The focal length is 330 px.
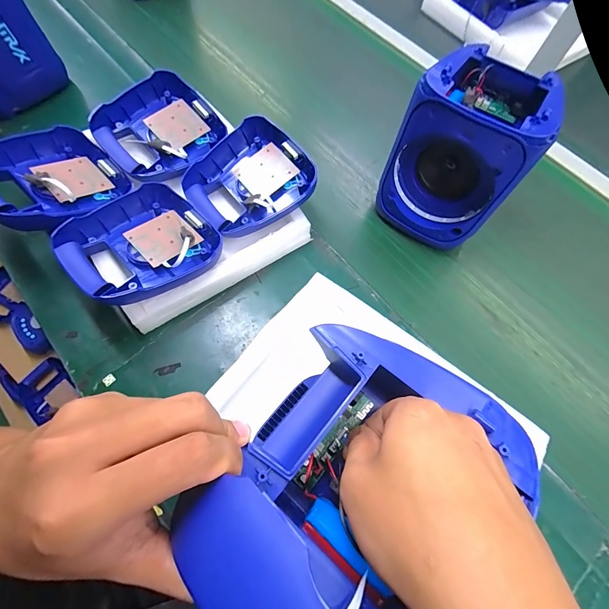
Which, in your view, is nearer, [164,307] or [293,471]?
[293,471]

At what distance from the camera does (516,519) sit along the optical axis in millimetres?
135

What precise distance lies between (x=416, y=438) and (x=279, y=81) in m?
1.02

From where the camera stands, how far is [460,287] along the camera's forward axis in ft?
1.77

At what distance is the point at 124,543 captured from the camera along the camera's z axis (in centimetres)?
15.1

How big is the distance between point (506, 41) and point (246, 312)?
0.91 meters

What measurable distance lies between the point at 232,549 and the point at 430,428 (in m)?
0.10

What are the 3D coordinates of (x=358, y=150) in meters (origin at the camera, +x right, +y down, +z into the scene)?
(0.160, -0.452, 0.973)

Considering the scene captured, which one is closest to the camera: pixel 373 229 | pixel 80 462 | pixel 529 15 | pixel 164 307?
pixel 80 462

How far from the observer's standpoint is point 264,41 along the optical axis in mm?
871

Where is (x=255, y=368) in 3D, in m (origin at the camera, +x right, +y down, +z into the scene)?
(-0.063, 0.081, 0.420)

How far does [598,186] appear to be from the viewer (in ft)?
2.12

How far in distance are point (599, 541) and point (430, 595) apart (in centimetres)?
46.2

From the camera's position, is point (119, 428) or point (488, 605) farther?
point (119, 428)

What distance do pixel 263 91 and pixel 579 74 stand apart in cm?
79.4

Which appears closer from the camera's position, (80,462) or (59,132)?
(80,462)

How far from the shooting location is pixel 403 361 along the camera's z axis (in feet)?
0.76

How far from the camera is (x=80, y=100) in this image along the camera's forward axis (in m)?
0.65

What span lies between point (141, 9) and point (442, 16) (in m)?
0.76

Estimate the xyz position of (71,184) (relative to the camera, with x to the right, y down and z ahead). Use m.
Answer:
(-0.345, -0.177, 0.490)

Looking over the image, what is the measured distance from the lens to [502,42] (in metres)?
0.78

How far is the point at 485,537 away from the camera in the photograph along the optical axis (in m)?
0.12

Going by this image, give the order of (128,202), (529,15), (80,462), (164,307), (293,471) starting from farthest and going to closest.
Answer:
(529,15), (128,202), (164,307), (293,471), (80,462)
